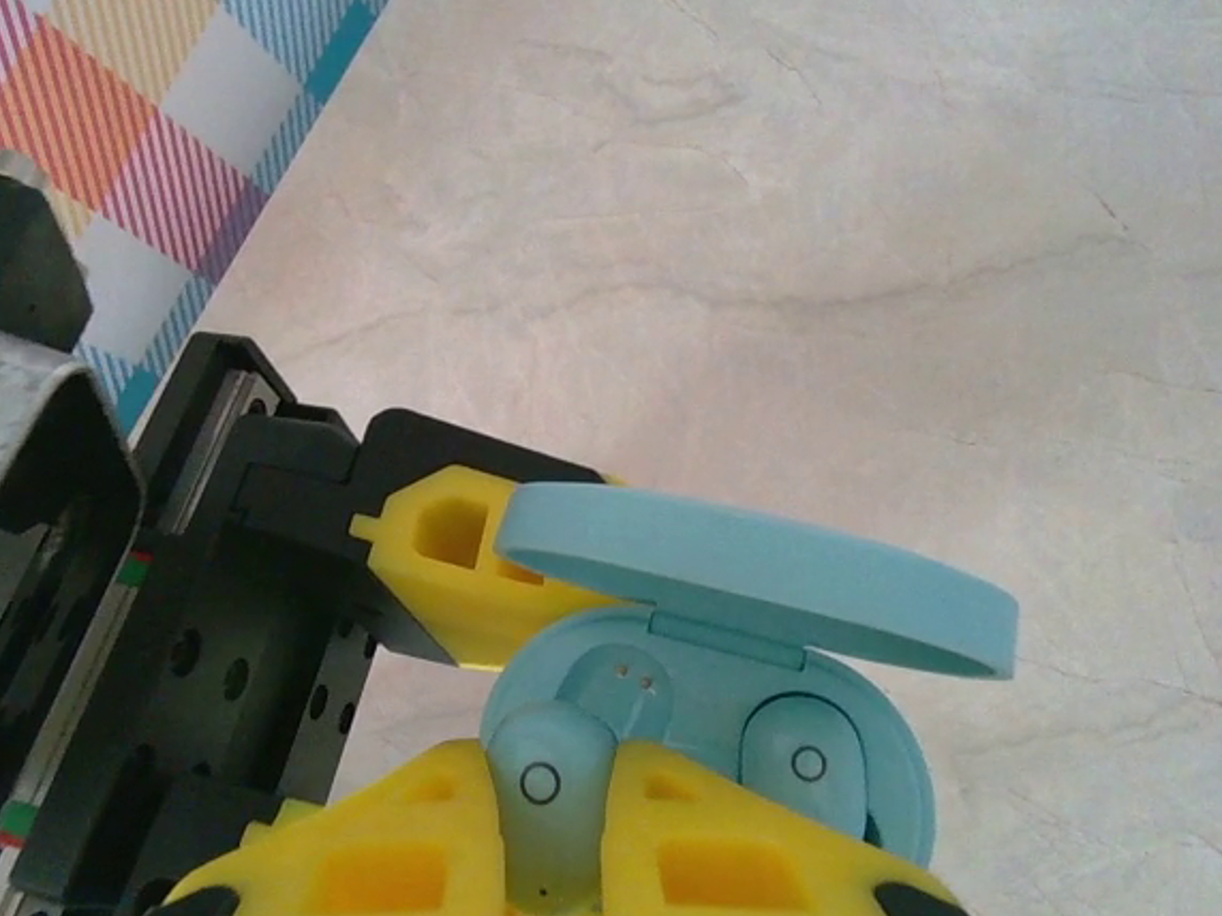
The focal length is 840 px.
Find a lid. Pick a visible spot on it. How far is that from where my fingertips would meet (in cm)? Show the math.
Where the fingertips would meet: at (551, 795), depth ≈ 9.3 cm
Lid: at (750, 572), depth ≈ 8.4 cm
Forward = object depth − fingertip depth = 8.4 − 9.3 = -0.9 cm
Right of the fingertips ≈ 2.0 cm
Down from the fingertips ≈ -2.6 cm
Total distance = √(forward² + right² + down²) = √((-0.9)² + 2.0² + (-2.6)²) = 3.4 cm
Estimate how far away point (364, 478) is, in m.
0.12
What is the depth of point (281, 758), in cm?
14.7
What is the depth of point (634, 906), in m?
0.06
